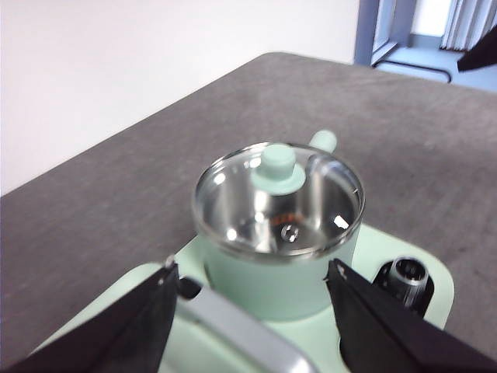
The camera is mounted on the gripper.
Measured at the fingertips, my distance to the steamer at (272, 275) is 16.5 cm.
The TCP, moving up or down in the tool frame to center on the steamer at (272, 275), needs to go 9.5 cm down.
